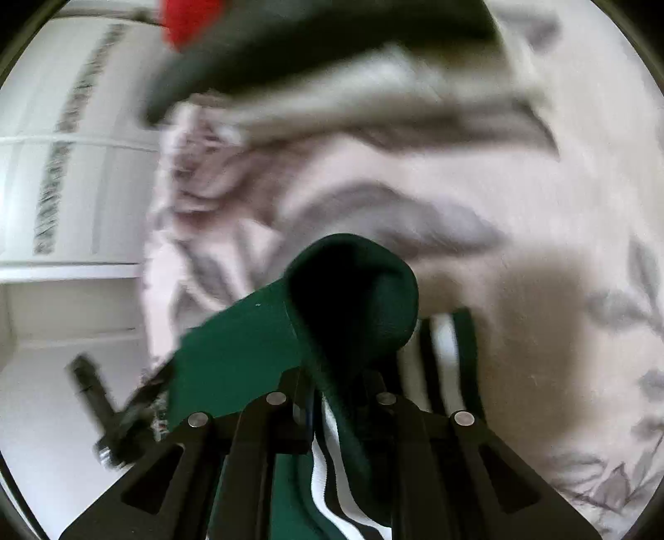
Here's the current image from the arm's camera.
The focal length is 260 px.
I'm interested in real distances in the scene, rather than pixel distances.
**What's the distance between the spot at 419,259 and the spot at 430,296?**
Roughly 0.028 m

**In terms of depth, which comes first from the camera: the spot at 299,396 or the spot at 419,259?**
The spot at 299,396

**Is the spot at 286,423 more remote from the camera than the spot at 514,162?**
Nope

